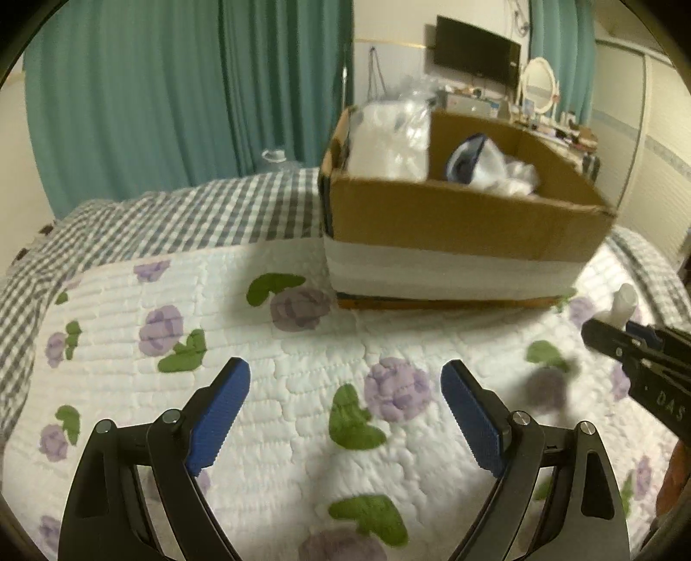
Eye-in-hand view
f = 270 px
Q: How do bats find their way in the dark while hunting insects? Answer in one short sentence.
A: Most insect-eating bats use echolocation, listening for echoes of their own calls.
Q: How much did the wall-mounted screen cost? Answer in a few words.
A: Can't tell from the photo.
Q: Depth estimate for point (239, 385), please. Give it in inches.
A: 4.0
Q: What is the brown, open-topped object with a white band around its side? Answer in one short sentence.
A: It is a cardboard box.
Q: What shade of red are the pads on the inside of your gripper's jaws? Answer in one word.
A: Blue
